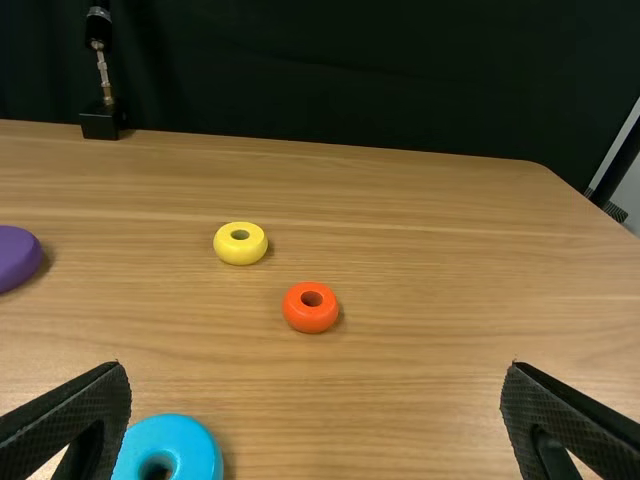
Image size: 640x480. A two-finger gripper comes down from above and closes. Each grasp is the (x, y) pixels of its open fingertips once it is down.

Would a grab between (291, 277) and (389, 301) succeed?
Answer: No

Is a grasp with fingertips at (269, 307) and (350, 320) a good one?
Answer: Yes

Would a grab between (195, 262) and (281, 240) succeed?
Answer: Yes

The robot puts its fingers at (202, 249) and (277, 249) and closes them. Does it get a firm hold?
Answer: Yes

